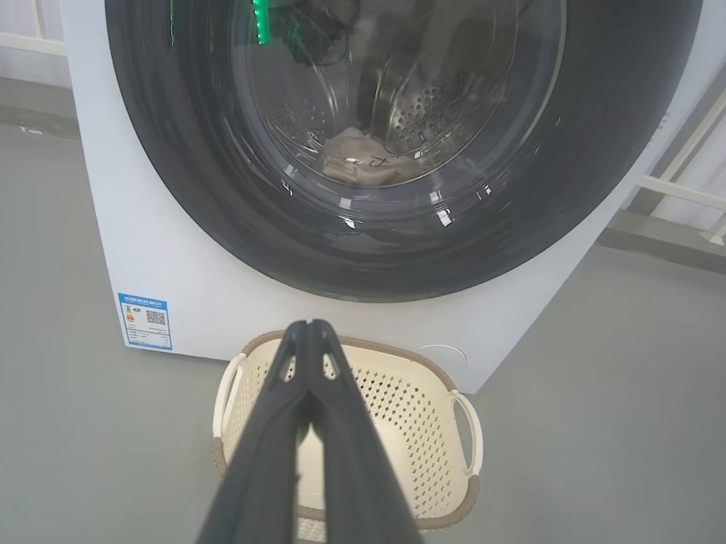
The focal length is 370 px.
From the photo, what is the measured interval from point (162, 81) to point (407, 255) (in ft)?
0.997

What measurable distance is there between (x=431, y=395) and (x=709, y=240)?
181.3cm

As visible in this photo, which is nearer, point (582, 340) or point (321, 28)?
point (321, 28)

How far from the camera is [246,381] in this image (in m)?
0.476

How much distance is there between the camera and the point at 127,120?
355 millimetres

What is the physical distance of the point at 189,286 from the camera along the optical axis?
488 millimetres

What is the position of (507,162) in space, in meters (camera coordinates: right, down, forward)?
(0.154, -0.116, 0.415)

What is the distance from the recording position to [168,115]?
13.11 inches

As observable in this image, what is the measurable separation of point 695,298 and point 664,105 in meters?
1.344

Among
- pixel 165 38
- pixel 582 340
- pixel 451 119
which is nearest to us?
pixel 165 38

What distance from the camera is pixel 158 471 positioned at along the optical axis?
0.442 m

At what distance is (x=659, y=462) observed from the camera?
0.696 m

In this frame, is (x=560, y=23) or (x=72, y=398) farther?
(x=72, y=398)

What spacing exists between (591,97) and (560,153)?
53 millimetres

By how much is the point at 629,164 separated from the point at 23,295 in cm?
92.0

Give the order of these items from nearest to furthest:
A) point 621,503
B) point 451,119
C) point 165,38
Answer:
1. point 165,38
2. point 451,119
3. point 621,503

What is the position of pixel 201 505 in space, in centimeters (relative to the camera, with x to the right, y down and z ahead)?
(-20.2, 29.6, 42.5)

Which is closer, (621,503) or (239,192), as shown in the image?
(239,192)

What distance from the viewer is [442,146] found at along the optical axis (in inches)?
17.14

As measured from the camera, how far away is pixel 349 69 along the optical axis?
1.247ft

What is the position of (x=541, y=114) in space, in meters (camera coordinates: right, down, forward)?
(0.174, -0.154, 0.382)

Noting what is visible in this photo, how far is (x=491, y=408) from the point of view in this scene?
68.8cm

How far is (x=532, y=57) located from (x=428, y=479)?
1.648 feet
